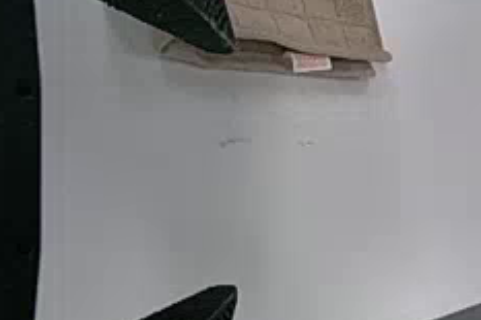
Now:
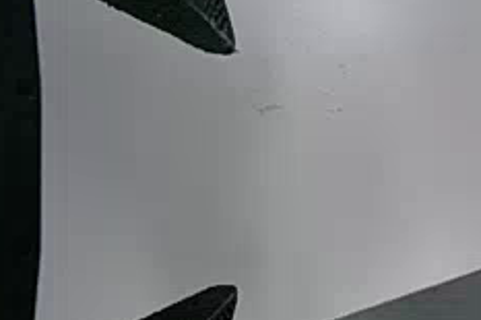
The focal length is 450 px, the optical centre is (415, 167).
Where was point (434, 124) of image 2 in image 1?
[413, 157]
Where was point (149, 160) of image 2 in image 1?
[99, 195]
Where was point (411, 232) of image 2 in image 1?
[382, 272]
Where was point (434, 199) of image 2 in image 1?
[408, 236]
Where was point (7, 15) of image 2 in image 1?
on the gripper
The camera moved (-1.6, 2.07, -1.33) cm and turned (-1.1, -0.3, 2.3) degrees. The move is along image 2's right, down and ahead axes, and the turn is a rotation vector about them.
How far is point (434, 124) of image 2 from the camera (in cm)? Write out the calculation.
Same point in image 1: (413, 157)
Lens distortion: small
Corrected for the turn = (413, 157) rotated by (1.1, 0.3, -2.3) degrees = (415, 148)
Disparity in y = 148 - 124 = 24 px
Pixels from centre = 148 - 167 = -19 px
Depth = (focal length × move down - pixels from centre × move ahead) / disparity = (450 × 2.07 - (-19) × (-1.33)) / 24 = (931.5 - 25.27) / 24 = 906.23 / 24 = 37.8 cm
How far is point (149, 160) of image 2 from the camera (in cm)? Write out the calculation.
Same point in image 1: (99, 195)
Lens distortion: small
Corrected for the turn = (99, 195) rotated by (1.1, 0.3, -2.3) degrees = (104, 199)
Disparity in x = 104 - 149 = -45 px
Pixels from centre = 104 - 415 = -311 px
Depth = (focal length × move right - pixels from centre × move ahead) / disparity = (450 × (-1.6) - (-311) × (-1.33)) / (-45) = (-720 - 413.63) / (-45) = -1133.63 / (-45) = 25.2 cm
